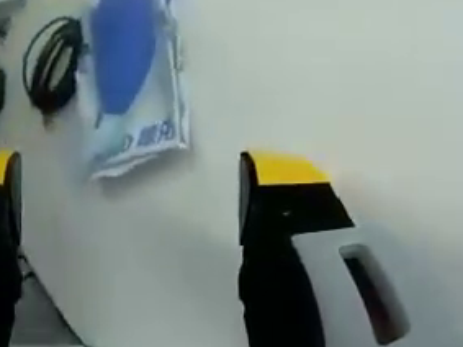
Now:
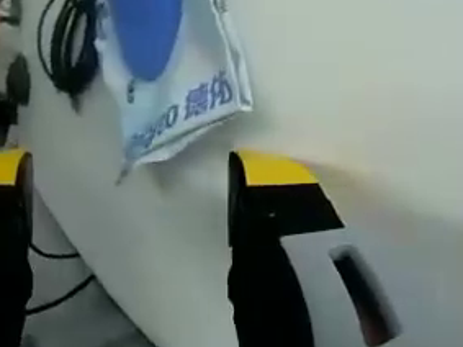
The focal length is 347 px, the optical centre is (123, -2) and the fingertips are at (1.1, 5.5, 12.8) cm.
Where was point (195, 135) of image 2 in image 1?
[141, 160]
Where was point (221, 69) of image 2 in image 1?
[169, 115]
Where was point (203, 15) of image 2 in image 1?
[165, 71]
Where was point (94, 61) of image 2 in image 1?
[71, 88]
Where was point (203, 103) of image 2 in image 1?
[152, 138]
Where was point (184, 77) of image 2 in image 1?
[142, 116]
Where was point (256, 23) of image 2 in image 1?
[205, 86]
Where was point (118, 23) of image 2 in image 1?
[97, 62]
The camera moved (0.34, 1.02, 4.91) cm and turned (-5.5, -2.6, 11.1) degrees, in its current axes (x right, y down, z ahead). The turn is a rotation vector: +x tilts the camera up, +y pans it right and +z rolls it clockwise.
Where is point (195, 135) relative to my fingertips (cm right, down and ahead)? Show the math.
Match in image 1: (141, 160)
Lens distortion: too large to triangulate
Depth by eye ~ 13.3 cm
Right of the camera ~ 2.9 cm
Down from the camera ~ 5.6 cm
Offset = (right, down, depth) - fingertips = (2.9, 5.6, 13.3) - (1.1, 5.5, 12.8) = (1.8, 0.1, 0.5) cm
Would closing now pinch that exact spot? maybe
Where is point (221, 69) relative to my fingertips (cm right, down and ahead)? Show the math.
Match in image 1: (169, 115)
Lens distortion: small
Corrected for the turn = (169, 115) rotated by (5.5, 2.6, -11.1) degrees = (202, 68)
Disparity in x = 202 - 221 = -19 px
Pixels from centre = 202 - 123 = 79 px
Depth = (focal length * move right - pixels from centre * move ahead) / disparity = (347 * 0.34 - 79 * 4.91) / (-19) = (117.98 - 387.89) / (-19) = -269.91 / (-19) = 14.2 cm
Right of the camera ~ 4.2 cm
Down from the camera ~ 3.0 cm
Offset = (right, down, depth) - fingertips = (4.2, 3.0, 14.2) - (1.1, 5.5, 12.8) = (3.1, -2.5, 1.4) cm
Would closing now pinch that exact spot? no
